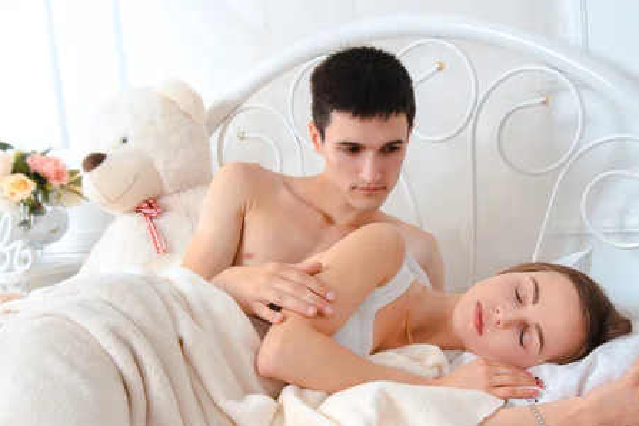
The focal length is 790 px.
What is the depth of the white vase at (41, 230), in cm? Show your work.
Edge pixels: (26, 241), (67, 212)
Actual size: about 13.9 cm
Apparent size = sqrt((67 - 26)^2 + (241 - 212)^2) = 50 px
Depth = focal length * actual size / apparent size = 790 * 13.9 / 50 = 219.6 cm
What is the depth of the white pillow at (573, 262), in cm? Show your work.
Edge pixels: (554, 262), (591, 262)
Actual size: about 7.7 cm
Apparent size = 591 - 554 = 37 px
Depth = focal length * actual size / apparent size = 790 * 7.7 / 37 = 164.4 cm
